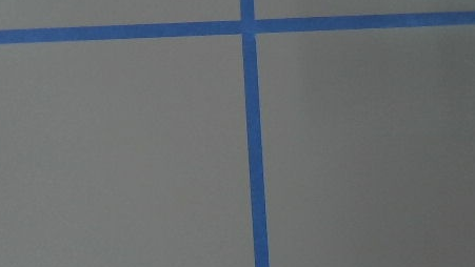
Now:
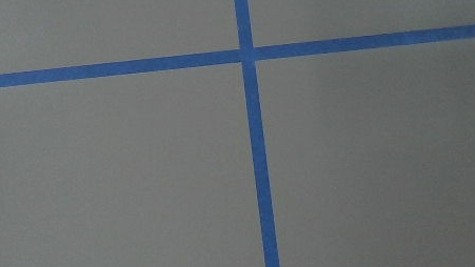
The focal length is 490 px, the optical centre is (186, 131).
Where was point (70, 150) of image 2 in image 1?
[57, 116]
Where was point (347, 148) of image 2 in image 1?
[343, 129]
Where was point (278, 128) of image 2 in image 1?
[275, 105]
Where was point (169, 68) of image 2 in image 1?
[165, 36]
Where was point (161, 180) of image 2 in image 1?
[151, 151]
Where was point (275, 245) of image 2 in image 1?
[264, 224]
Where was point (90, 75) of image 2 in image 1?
[81, 37]
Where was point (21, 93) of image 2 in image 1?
[8, 52]
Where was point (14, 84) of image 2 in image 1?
[0, 42]
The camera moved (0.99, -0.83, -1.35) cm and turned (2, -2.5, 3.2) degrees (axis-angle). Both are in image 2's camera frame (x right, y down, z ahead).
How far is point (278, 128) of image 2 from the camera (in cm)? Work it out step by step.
Match in image 1: (275, 105)
Lens distortion: small
Without the rotation = (275, 105) rotated by (-2, 2.5, -3.2) degrees = (296, 116)
Parallax in x = 296 - 278 = 18 px
Pixels from centre = 296 - 186 = 110 px
Depth = (focal length * move right - pixels from centre * move ahead) / parallax = (490 * 0.99 - 110 * (-1.35)) / 18 = (485.1 - (-148.5)) / 18 = 633.6 / 18 = 35.2 cm
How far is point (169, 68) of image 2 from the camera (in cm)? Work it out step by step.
Match in image 1: (165, 36)
Lens distortion: small
Without the rotation = (165, 36) rotated by (-2, 2.5, -3.2) degrees = (182, 54)
Parallax in y = 54 - 68 = -14 px
Pixels from centre = 54 - 131 = -77 px
Depth = (focal length * move down - pixels from centre * move ahead) / parallax = (490 * (-0.83) - (-77) * (-1.35)) / (-14) = (-406.7 - 103.95) / (-14) = -510.65 / (-14) = 36.5 cm
